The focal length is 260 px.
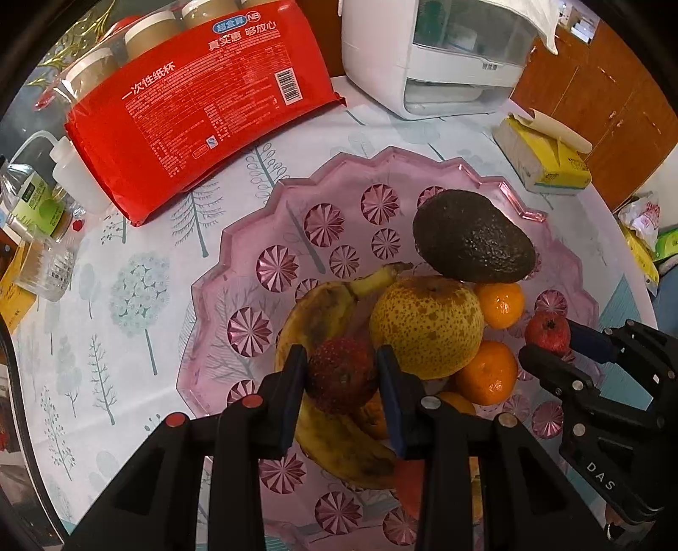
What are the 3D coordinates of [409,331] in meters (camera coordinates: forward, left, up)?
(0.130, -0.037, -0.023)

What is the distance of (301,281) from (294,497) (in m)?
0.135

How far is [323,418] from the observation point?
12.2cm

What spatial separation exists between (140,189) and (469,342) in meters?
0.295

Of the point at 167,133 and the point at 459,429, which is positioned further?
the point at 167,133

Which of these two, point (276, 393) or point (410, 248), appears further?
point (410, 248)

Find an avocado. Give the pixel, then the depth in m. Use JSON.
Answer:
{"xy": [470, 237], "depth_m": 0.129}

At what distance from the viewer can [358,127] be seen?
271mm

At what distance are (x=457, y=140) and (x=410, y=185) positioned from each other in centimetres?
18.1

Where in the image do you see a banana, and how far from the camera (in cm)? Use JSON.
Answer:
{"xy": [322, 314], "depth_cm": 14.6}

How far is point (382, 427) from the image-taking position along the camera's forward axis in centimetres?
13.0

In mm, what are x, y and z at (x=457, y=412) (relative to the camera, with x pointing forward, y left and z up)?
(70, -38, -40)

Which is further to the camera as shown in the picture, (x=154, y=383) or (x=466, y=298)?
(x=154, y=383)

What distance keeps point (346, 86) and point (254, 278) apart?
1.120ft

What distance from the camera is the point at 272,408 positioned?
7.7 centimetres

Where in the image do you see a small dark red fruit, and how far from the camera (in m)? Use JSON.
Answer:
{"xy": [341, 373], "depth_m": 0.100}

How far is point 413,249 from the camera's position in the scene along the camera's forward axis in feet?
0.630

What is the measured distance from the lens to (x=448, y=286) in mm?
139

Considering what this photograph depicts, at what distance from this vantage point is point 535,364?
114mm

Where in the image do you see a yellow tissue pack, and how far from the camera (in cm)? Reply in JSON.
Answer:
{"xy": [543, 157], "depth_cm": 20.6}

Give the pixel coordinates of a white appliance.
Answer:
(428, 55)

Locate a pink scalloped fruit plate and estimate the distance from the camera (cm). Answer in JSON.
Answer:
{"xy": [237, 263], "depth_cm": 14.2}

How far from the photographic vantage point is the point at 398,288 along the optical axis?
147 millimetres
